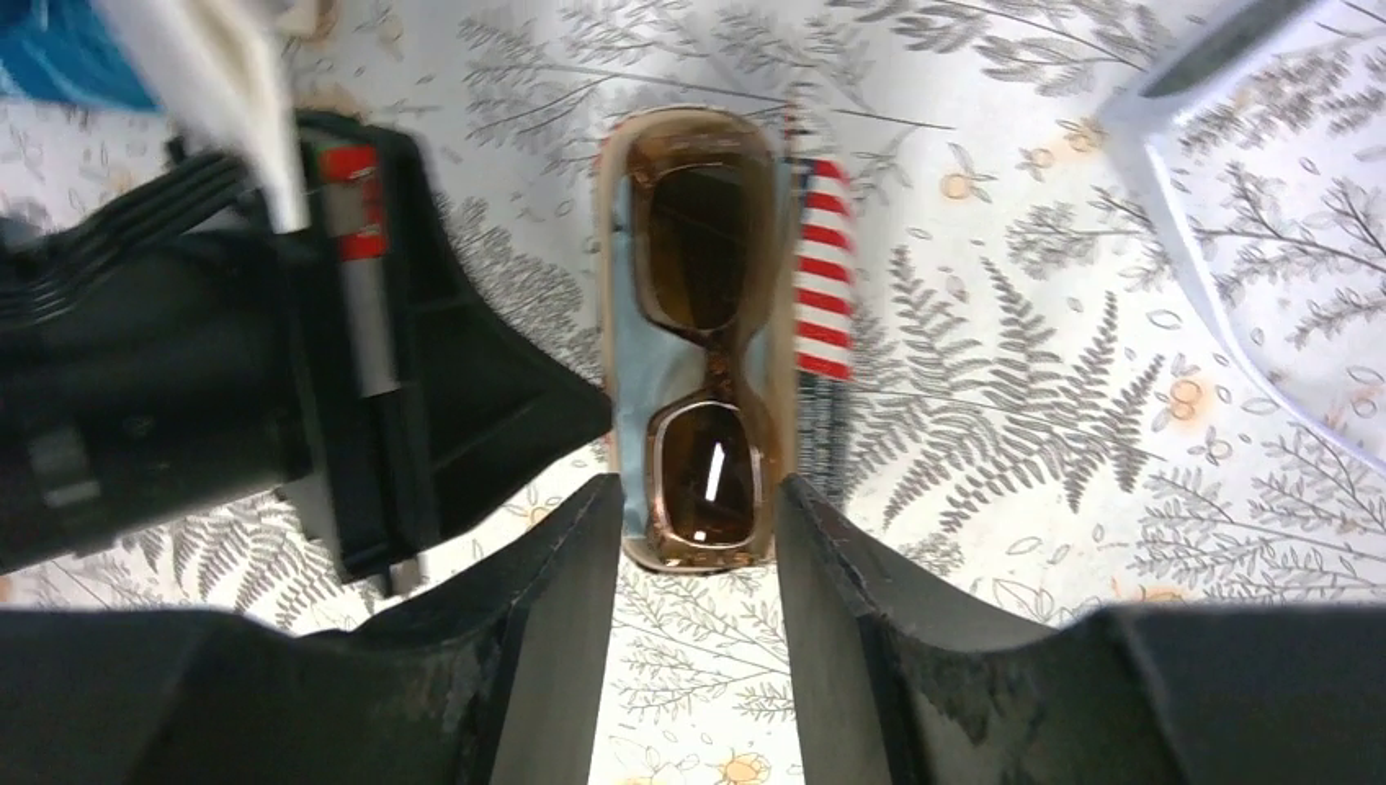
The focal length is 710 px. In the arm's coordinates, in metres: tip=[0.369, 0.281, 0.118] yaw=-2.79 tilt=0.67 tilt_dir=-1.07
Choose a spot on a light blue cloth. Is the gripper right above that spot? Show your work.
Light blue cloth: at (64, 66)
Going straight down, the gripper lands at: (731, 400)
Offset right in the picture ≈ -0.231 m
Offset up in the picture ≈ 0.113 m
Picture right, in the arm's axes = (cos(yaw), sin(yaw)) = (cos(-2.79), sin(-2.79)) = (-0.939, -0.344)
Picture up, in the arm's axes = (-sin(yaw), cos(yaw)) = (0.344, -0.939)
Move = offset right × picture right + offset up × picture up = -0.231 × (-0.939, -0.344) + 0.113 × (0.344, -0.939) = (0.256, -0.027) m
New position = tip + move = (0.369, 0.281) + (0.256, -0.027) = (0.625, 0.254) m
Distance to move = √(0.256² + (-0.027)²) = 0.257 m
Lined up (within 0.02 m)? 0.257 ≥ 0.02, so no
